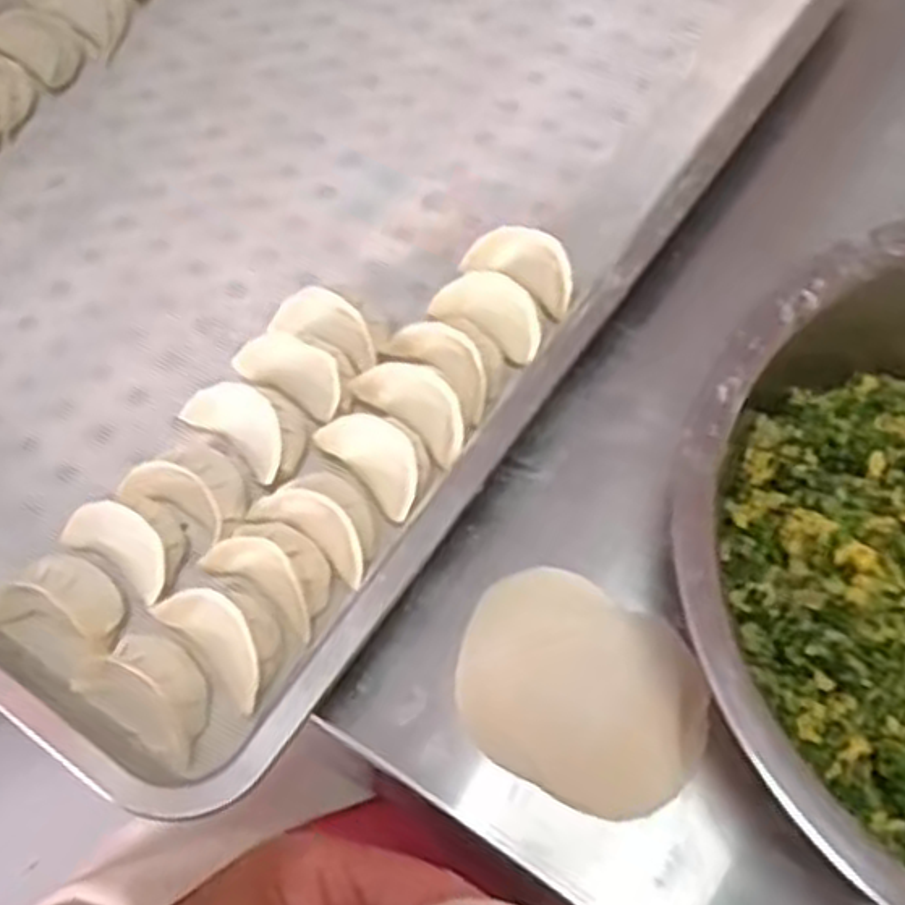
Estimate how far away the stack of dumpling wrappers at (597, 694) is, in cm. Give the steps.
Opposite edges: (466, 627), (701, 760)
True span ≈ 10.5 cm
Apparent span = sqrt((701 - 466)^2 + (760 - 627)^2) = 270 px
Focal length ≈ 1090 px
Distance = focal length * true span / apparent span = 1090 * 10.5 / 270 = 42.4 cm
